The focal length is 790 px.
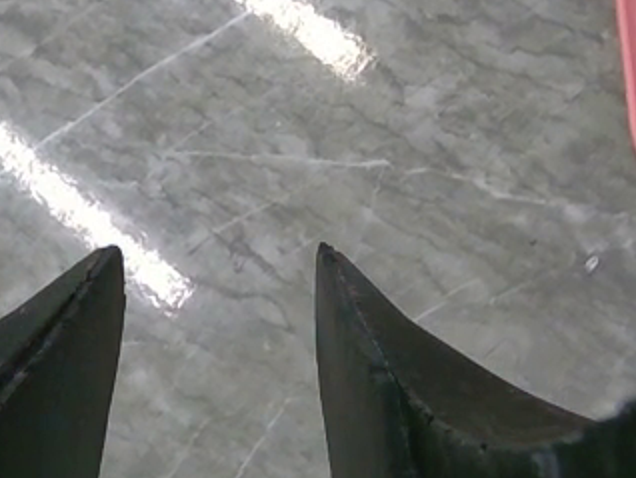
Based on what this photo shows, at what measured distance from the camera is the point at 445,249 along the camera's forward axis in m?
0.310

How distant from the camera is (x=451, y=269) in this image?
31.0 cm

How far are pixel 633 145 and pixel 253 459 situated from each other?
19.0cm

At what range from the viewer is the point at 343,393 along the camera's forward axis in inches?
4.20

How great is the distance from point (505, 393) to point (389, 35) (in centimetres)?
24.7

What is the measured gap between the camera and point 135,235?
1.086ft

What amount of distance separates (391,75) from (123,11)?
120 millimetres

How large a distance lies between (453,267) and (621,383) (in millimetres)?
72

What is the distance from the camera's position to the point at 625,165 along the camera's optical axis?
0.299 m

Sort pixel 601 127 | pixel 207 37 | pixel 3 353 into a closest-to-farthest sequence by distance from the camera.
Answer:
pixel 3 353 < pixel 601 127 < pixel 207 37

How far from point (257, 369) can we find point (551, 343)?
11.3 centimetres

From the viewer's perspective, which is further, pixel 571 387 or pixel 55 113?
pixel 55 113

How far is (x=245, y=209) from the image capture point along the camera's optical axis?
1.060 ft

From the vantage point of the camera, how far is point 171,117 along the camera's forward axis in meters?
0.328

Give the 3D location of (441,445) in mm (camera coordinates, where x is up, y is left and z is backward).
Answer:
(-16, -9, -62)

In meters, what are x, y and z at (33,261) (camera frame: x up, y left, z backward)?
(-0.010, 0.126, -0.339)

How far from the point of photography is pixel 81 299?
0.113 meters

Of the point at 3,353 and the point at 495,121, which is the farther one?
the point at 495,121

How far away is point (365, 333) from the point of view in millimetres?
102

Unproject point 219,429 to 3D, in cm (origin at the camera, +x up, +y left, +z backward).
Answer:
(-7.7, 4.1, -32.6)

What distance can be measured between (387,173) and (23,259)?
0.537 feet

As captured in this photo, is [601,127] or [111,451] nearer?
[601,127]

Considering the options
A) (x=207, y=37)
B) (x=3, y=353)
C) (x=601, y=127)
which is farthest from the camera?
(x=207, y=37)
